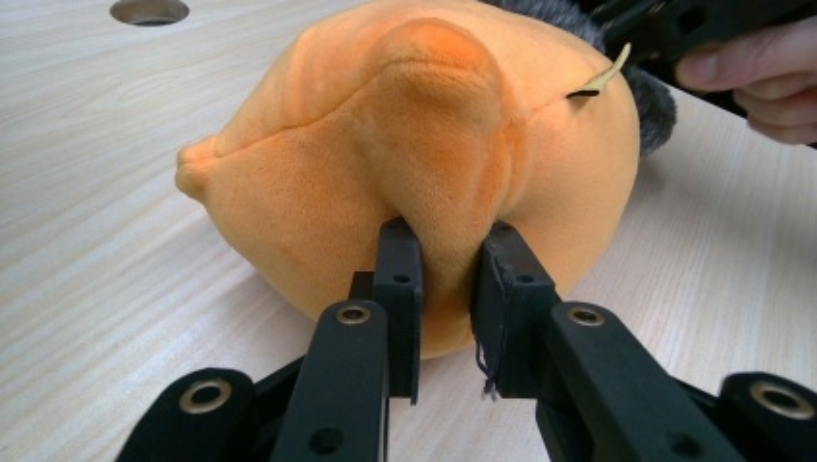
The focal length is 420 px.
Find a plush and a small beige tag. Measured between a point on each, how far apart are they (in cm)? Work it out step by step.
Plush: pixel (424, 118), depth ~ 8.1 cm
Small beige tag: pixel (590, 89), depth ~ 9.6 cm
Offset across the image ~ 4.0 cm
Depth offset = 9.6 - 8.1 = 1.5 cm
Distance = sqrt(offset across the image**2 + depth offset**2) = sqrt(4.0**2 + 1.5**2) = 4.3 cm
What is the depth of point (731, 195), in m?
0.26
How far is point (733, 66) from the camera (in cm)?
16.4
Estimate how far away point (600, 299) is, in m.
0.19
